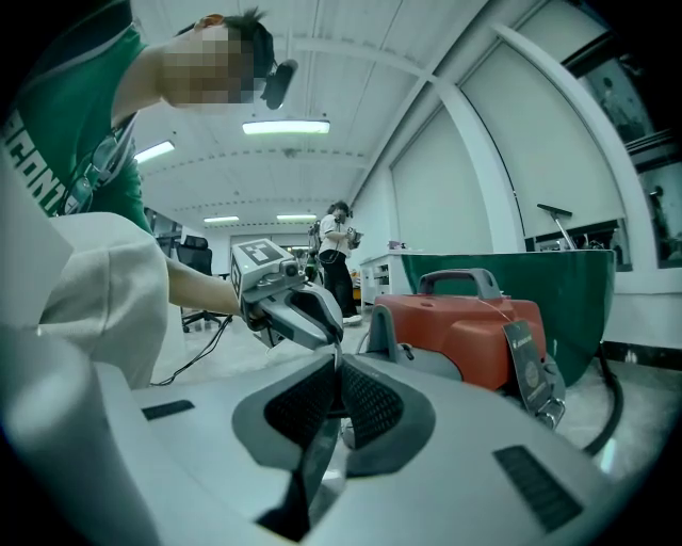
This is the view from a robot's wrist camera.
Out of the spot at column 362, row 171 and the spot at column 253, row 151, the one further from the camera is the spot at column 362, row 171.
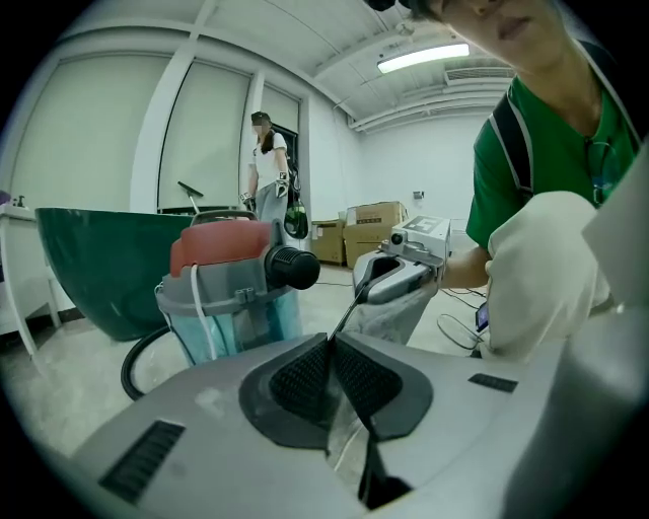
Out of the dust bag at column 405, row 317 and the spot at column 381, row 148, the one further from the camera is the spot at column 381, row 148.
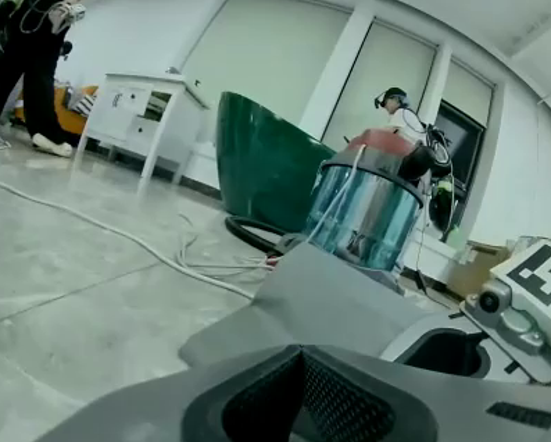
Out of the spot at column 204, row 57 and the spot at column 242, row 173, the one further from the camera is the spot at column 204, row 57.
